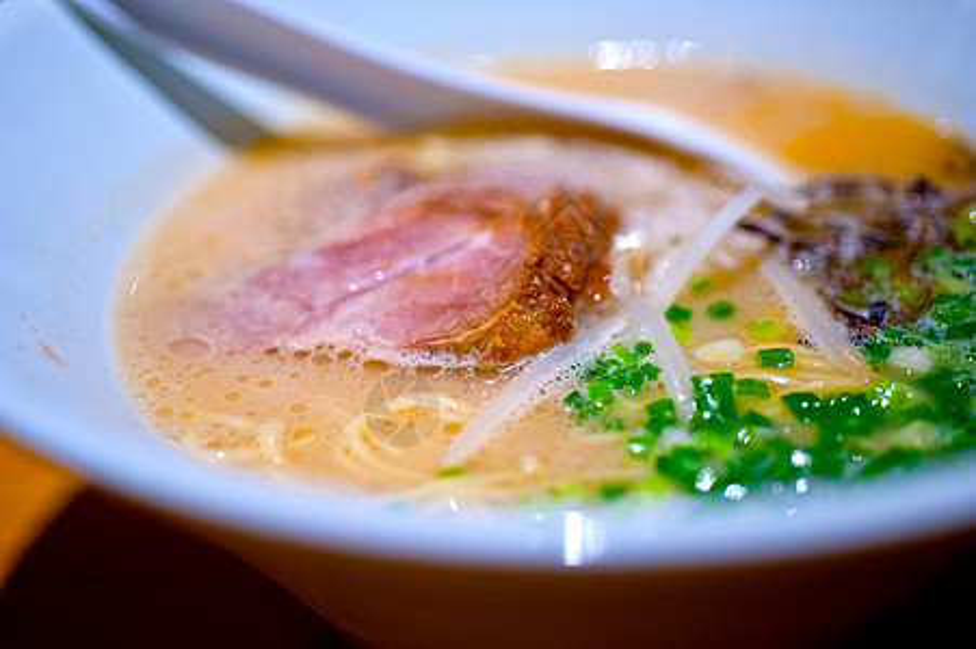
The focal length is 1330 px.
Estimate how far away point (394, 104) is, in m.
0.32
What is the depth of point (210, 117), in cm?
31.6
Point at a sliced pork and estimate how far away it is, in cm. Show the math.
Position in the image: (440, 275)
Endpoints: (223, 314), (609, 241)
Apparent span = √((609 − 223)² + (314 − 241)²) = 393 px
Actual span ≈ 7.5 cm
Depth = focal length × actual span ÷ apparent span = 1330 × 7.5 ÷ 393 = 25.4 cm
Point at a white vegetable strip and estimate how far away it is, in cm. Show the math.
Position in the image: (526, 390)
Endpoints: (442, 461), (622, 319)
Apparent span = √((622 − 442)² + (461 − 319)²) = 229 px
Actual span ≈ 4.0 cm
Depth = focal length × actual span ÷ apparent span = 1330 × 4.0 ÷ 229 = 23.2 cm
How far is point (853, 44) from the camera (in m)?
0.34
